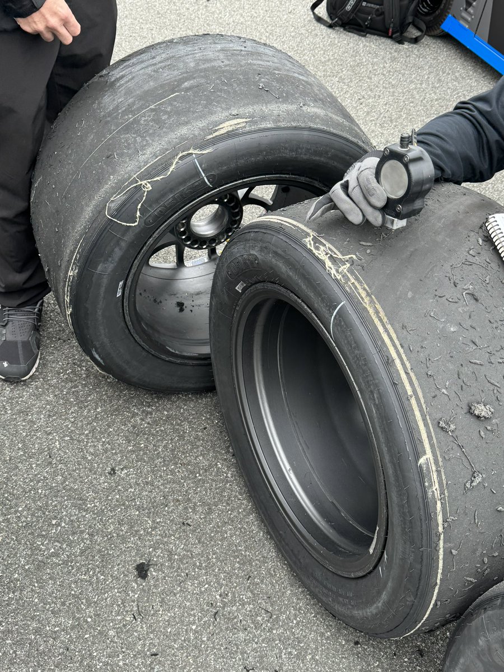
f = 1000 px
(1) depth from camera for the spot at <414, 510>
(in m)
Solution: 1.29 m
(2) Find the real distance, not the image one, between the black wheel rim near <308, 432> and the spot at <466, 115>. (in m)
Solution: 0.59 m
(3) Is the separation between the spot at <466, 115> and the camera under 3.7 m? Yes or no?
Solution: Yes
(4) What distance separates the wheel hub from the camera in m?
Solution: 1.83 m
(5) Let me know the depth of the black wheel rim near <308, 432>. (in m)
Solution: 1.73 m
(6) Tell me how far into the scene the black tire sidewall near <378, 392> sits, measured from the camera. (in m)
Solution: 1.30 m
